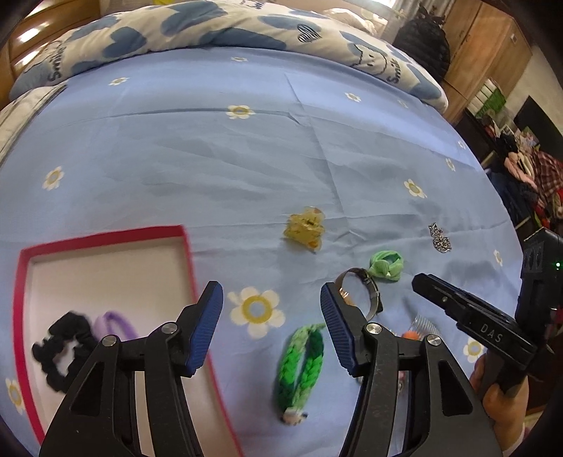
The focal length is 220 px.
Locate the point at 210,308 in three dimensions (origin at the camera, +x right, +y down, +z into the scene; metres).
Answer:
(-0.030, 0.038, 0.097)

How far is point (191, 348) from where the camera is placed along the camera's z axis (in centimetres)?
7.0

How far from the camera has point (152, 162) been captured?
0.763 feet

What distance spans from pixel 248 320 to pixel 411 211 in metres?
0.285

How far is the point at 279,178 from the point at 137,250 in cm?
17.9

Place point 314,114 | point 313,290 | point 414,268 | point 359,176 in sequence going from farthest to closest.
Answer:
point 314,114
point 359,176
point 414,268
point 313,290

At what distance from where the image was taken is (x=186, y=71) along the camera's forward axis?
0.371 metres

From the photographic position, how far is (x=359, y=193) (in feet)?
0.900

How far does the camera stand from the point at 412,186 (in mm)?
322

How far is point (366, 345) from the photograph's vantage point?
68 mm

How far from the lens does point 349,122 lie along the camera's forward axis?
37.3cm

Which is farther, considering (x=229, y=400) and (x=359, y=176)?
(x=359, y=176)

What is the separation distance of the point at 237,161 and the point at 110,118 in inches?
10.12

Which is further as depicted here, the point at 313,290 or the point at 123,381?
the point at 313,290

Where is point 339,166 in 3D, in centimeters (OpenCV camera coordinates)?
(9.7, -9.2, 29.1)

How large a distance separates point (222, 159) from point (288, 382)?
249mm

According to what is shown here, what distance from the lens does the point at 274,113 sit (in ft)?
1.077

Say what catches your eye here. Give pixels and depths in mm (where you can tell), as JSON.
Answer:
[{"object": "black scrunchie", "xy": [59, 355]}, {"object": "purple hair tie", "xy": [116, 324]}, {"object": "red-rimmed box", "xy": [186, 246], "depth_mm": 171}, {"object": "green braided bracelet", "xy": [302, 366]}, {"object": "folded blue-and-white quilt", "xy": [210, 31]}]
